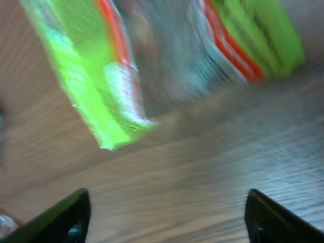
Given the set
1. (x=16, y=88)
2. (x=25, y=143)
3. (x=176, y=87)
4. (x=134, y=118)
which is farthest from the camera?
(x=25, y=143)

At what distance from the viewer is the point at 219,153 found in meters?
0.161

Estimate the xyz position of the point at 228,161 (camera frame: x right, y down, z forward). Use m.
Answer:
(0.049, 0.029, 0.161)

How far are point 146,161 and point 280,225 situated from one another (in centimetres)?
13.7

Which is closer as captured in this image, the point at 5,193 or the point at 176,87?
the point at 176,87

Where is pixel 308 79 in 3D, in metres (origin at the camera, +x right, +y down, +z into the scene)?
(0.084, -0.024, 0.122)

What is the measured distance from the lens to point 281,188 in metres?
0.150

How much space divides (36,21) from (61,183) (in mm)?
172

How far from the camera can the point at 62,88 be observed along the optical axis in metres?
0.204

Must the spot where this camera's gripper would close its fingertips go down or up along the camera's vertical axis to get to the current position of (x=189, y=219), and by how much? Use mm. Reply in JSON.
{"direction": "down", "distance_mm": 54}

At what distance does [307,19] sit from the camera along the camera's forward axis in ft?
0.374

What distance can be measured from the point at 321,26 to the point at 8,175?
374 millimetres

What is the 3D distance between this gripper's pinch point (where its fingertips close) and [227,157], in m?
0.080

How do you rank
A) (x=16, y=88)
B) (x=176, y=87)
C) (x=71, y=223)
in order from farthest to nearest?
1. (x=16, y=88)
2. (x=176, y=87)
3. (x=71, y=223)

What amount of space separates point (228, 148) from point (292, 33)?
0.083 meters

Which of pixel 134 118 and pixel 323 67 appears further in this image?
pixel 134 118

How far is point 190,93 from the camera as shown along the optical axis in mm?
155

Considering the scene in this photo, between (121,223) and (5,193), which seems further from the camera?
(5,193)

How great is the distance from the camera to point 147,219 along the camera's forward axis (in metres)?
0.219

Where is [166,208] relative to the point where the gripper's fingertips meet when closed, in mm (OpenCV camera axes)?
(2, 46, 108)

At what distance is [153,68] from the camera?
16.0 cm

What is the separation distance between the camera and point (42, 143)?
246mm

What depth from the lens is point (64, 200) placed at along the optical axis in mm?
81

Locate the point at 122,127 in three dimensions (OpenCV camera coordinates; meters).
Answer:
(-0.033, 0.005, 0.185)

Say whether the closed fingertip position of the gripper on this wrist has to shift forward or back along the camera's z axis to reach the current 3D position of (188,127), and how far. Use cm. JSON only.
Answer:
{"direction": "forward", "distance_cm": 7.0}

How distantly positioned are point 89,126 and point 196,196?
11.4cm

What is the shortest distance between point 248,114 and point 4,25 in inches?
9.18
